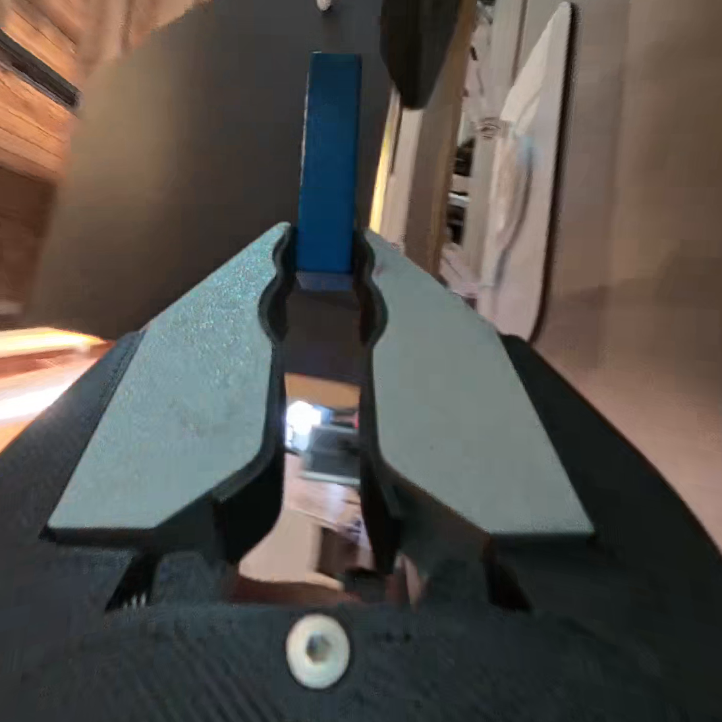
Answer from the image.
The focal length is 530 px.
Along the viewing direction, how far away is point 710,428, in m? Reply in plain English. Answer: Point 710,428 sits 0.161 metres from the camera.
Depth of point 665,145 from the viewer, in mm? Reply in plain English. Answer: Measured from the camera, point 665,145 is 194 millimetres away.
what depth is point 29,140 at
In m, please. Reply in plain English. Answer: The camera is separated from point 29,140 by 3.459 metres.
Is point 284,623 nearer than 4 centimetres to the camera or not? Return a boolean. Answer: False
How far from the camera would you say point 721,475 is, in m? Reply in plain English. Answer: The depth of point 721,475 is 0.156 metres.
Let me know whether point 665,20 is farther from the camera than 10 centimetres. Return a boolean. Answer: True
